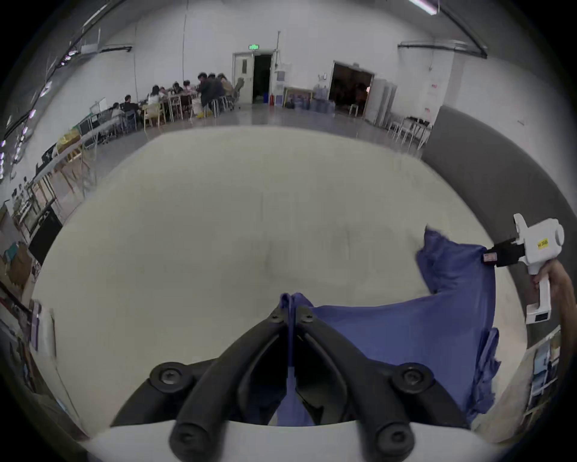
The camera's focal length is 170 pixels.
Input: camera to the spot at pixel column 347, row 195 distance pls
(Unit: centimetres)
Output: About 48.4 centimetres.
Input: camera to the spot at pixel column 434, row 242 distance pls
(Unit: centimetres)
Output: About 31.4 centimetres.
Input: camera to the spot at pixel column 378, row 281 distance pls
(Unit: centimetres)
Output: About 30.0 centimetres.
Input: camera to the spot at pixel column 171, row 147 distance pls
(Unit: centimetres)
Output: About 67.0 centimetres.
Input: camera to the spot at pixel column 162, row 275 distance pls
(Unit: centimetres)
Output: About 26.0 centimetres.
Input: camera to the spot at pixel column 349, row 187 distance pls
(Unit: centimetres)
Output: About 51.9 centimetres.
